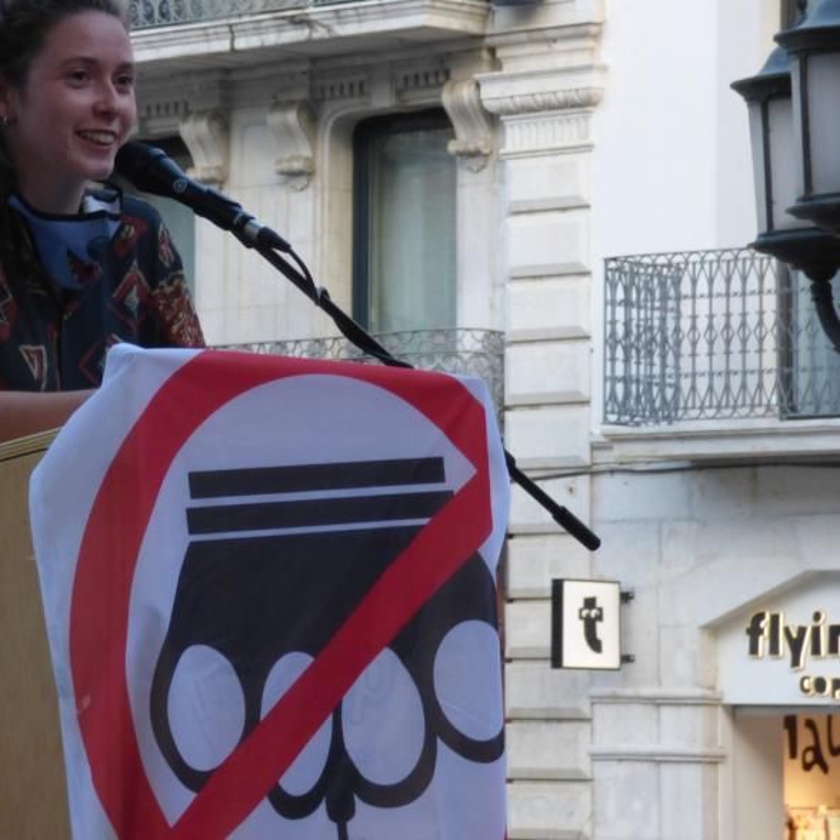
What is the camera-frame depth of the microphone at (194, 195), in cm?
423.0
